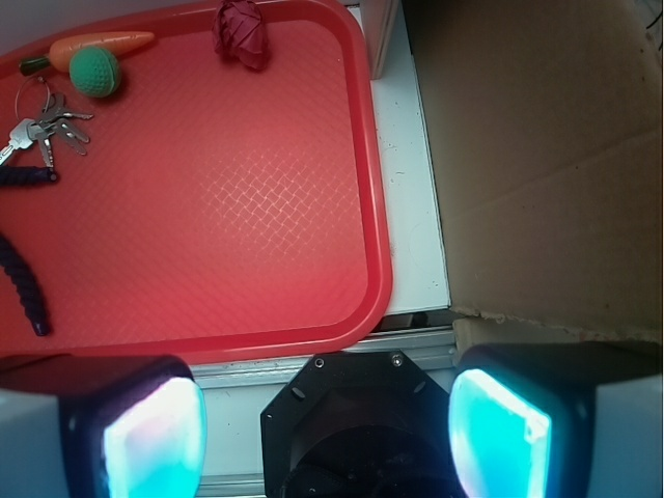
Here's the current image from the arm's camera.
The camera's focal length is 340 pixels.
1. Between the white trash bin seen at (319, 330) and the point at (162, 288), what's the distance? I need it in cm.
White trash bin not found
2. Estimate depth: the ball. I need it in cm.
Approx. 27.6 cm
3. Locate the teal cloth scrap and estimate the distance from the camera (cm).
Not in this picture
